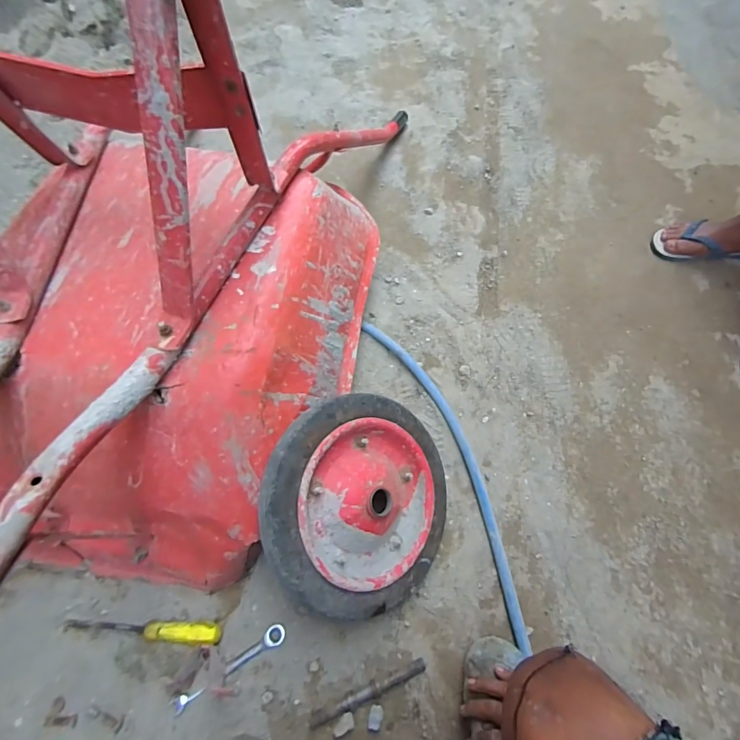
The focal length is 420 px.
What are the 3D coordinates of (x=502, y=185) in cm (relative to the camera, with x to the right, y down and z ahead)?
(33.9, -47.2, 107.0)

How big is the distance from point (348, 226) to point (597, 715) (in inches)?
28.09

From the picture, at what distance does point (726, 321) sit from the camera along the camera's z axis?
0.891m

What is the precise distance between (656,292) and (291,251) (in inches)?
31.65

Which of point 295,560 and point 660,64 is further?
point 660,64

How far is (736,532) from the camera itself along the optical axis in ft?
2.261

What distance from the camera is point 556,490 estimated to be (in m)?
0.712

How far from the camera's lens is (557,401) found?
79.4 cm

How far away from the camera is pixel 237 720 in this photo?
21.62 inches

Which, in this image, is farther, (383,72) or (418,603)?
(383,72)

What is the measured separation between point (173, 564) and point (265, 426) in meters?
0.248

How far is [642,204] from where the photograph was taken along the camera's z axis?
3.491 feet

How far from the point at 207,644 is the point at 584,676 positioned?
50.2 centimetres

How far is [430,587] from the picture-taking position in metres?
0.635

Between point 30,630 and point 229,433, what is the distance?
1.366 ft

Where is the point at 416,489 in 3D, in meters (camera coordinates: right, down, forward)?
(0.071, 0.184, 0.644)

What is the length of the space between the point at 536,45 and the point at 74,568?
1844 mm

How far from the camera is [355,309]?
77.1 cm

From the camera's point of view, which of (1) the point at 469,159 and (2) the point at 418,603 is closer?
(2) the point at 418,603

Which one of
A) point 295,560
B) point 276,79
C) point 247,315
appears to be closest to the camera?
point 295,560

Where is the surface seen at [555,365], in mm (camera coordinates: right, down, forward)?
(368, -9, 831)

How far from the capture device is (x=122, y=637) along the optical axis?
58.5 cm

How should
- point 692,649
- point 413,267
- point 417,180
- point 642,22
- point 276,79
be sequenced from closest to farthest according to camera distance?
point 692,649 < point 413,267 < point 417,180 < point 276,79 < point 642,22
